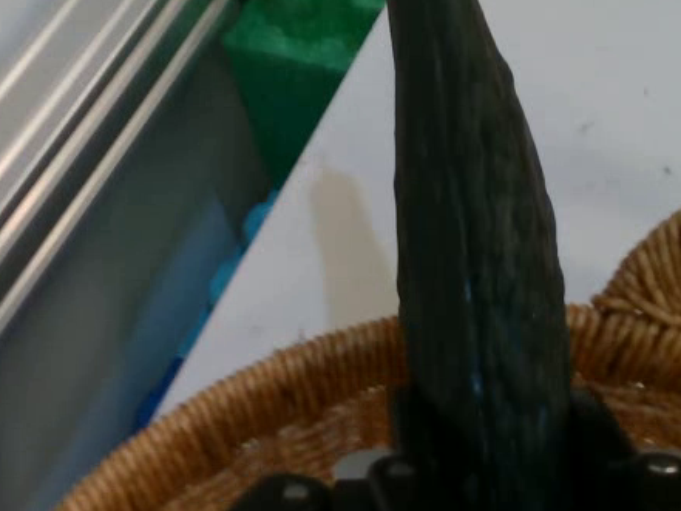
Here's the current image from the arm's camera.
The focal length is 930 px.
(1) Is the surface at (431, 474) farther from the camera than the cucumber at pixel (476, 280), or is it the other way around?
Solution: The cucumber at pixel (476, 280)
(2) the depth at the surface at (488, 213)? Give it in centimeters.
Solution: 15.5 cm
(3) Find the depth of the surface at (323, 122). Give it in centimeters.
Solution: 41.9 cm
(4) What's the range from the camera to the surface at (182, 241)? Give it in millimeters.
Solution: 635 mm
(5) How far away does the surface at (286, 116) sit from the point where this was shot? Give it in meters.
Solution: 0.596 m
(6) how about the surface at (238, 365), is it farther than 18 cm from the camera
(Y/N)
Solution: Y
